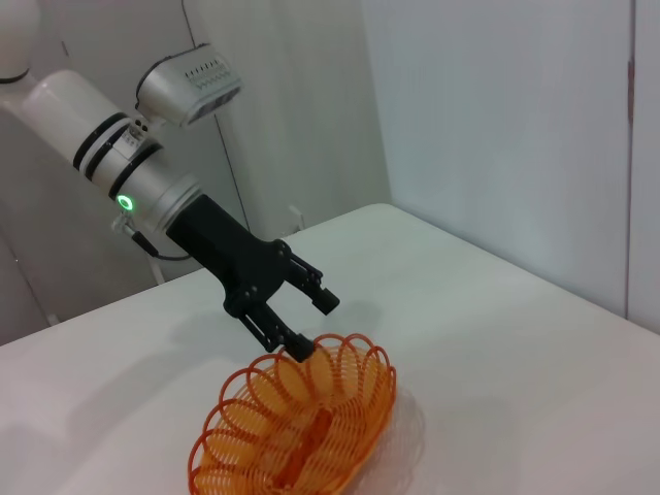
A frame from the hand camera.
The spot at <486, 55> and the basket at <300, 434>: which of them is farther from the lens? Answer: The spot at <486, 55>
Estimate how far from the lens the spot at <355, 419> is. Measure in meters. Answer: About 0.47 meters
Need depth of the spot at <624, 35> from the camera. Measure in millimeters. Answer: About 474 millimeters
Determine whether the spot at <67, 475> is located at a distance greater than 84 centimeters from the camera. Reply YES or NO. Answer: NO
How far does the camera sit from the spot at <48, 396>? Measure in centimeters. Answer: About 62 centimeters
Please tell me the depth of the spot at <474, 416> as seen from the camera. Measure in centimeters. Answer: About 50 centimeters
